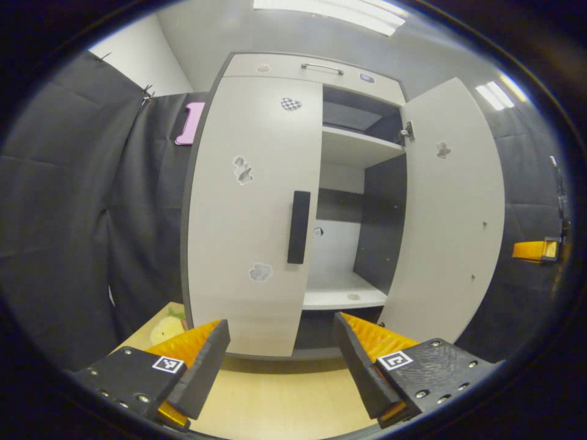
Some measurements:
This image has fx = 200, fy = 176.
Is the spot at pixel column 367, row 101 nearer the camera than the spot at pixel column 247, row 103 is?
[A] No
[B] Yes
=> A
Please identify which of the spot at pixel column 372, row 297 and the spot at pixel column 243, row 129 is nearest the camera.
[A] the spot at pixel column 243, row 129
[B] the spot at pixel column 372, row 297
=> A
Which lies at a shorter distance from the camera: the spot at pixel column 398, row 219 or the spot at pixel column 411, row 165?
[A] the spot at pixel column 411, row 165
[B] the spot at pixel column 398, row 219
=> A
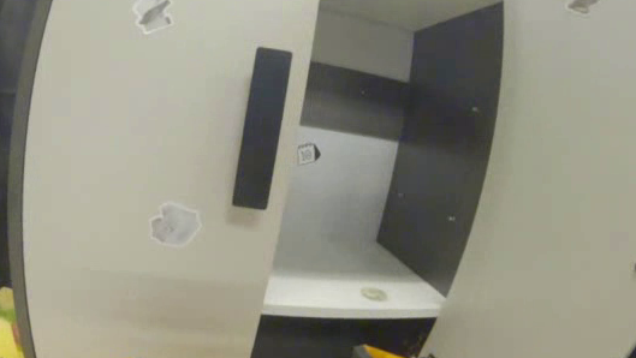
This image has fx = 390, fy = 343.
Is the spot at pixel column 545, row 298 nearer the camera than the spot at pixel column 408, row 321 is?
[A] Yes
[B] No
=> A
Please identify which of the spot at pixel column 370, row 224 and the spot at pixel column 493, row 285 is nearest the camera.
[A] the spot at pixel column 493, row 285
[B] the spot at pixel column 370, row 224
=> A
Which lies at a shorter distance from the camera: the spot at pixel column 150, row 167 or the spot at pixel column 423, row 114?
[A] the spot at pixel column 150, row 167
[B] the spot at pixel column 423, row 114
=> A
